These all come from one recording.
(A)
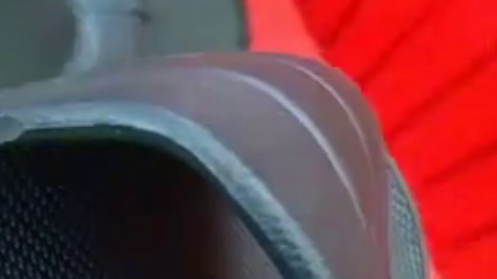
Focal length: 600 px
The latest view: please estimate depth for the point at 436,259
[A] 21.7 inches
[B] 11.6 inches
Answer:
B
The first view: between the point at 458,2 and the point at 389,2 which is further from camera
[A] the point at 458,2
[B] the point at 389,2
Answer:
B
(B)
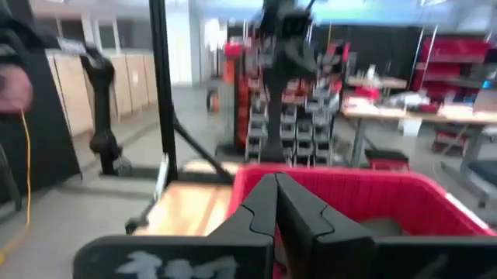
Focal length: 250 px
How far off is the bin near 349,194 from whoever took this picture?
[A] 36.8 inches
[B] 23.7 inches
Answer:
B
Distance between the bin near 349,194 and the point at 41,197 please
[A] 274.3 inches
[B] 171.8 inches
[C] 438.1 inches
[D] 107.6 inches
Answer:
D
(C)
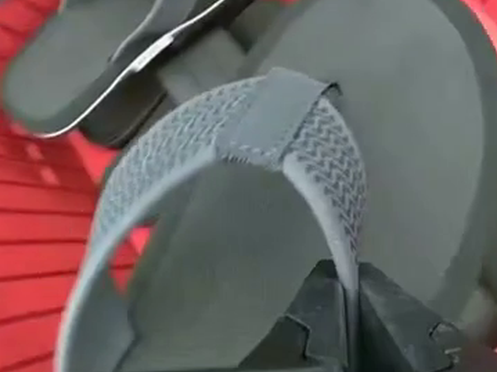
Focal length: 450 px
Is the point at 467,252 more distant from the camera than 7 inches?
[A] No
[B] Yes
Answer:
A
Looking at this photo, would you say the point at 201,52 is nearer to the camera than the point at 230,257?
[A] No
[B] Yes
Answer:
A
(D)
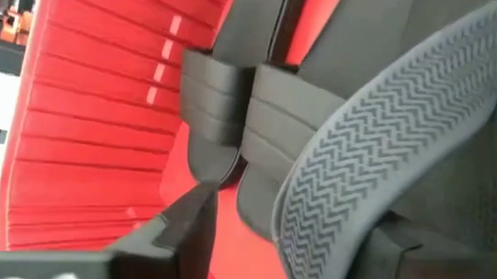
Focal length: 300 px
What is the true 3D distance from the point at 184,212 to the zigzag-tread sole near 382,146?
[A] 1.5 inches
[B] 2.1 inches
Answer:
B
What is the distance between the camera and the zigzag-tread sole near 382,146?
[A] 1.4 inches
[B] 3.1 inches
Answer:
B
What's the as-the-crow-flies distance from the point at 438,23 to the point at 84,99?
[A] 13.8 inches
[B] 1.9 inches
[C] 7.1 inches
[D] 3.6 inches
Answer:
A
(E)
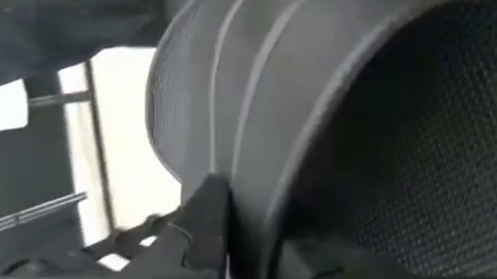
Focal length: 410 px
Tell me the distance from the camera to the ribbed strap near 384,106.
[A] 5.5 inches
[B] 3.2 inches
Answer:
A
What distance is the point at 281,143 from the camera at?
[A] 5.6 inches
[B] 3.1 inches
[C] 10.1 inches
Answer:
B
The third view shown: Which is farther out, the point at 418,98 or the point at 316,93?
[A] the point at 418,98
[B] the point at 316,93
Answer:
A
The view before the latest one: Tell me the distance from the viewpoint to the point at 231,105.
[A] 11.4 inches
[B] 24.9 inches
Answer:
A
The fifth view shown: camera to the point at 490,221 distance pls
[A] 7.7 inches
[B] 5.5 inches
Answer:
B
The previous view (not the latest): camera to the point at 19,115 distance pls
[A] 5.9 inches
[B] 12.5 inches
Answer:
B
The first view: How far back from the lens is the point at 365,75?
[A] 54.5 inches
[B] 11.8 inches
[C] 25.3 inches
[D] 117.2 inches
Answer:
B
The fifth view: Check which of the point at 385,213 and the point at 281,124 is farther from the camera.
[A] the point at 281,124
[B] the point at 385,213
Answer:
B
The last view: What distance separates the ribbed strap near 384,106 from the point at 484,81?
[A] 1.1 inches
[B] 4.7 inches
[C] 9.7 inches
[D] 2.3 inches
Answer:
A
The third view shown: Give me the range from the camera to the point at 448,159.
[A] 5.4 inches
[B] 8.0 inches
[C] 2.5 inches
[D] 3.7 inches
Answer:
A
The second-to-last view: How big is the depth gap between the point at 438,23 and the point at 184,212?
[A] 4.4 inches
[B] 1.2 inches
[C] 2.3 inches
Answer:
A
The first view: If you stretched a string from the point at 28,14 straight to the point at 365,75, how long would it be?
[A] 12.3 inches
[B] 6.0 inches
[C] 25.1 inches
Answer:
B
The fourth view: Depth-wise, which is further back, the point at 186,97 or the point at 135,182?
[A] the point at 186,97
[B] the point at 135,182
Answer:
B
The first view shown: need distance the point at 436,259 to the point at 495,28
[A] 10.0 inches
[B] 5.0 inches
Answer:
B
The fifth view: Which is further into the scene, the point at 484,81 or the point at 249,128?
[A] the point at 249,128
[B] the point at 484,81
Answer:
B
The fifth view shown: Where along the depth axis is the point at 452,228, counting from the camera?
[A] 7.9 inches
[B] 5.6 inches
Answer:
B
